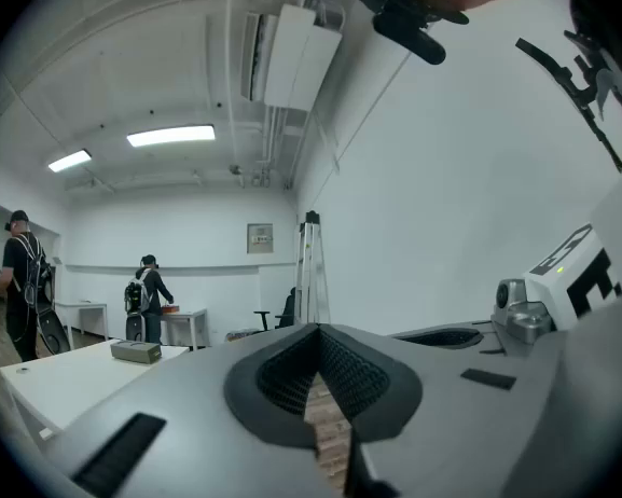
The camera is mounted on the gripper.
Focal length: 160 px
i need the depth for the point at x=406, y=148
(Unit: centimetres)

64.8 cm

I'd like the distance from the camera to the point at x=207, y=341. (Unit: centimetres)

229.7 cm

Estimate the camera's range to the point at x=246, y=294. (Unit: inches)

103.5 in

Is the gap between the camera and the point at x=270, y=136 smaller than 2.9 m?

Yep

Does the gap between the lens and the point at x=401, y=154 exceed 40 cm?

Yep

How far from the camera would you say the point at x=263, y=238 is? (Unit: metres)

2.830 m

